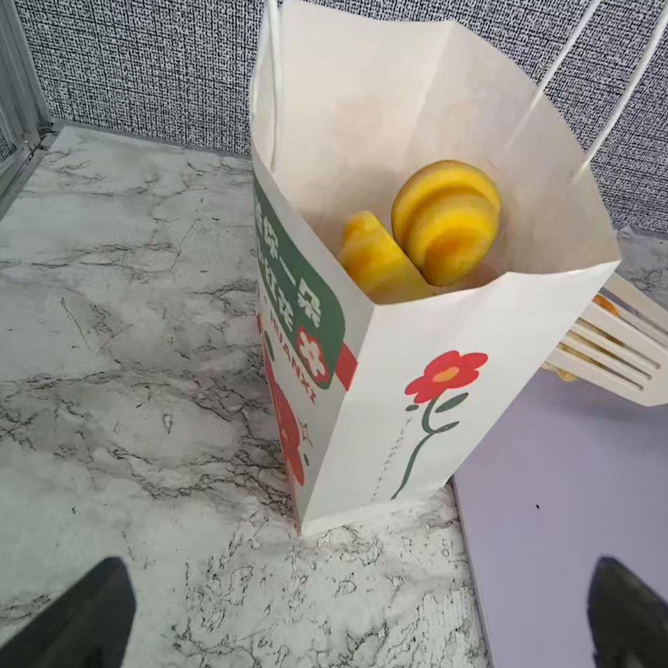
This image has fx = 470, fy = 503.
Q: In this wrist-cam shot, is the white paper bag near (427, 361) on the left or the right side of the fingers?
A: right
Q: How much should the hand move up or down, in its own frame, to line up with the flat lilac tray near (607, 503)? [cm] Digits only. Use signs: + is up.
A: -23.4
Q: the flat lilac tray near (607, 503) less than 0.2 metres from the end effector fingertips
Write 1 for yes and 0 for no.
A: 0
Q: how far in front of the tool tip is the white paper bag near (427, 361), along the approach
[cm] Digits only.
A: 9.6
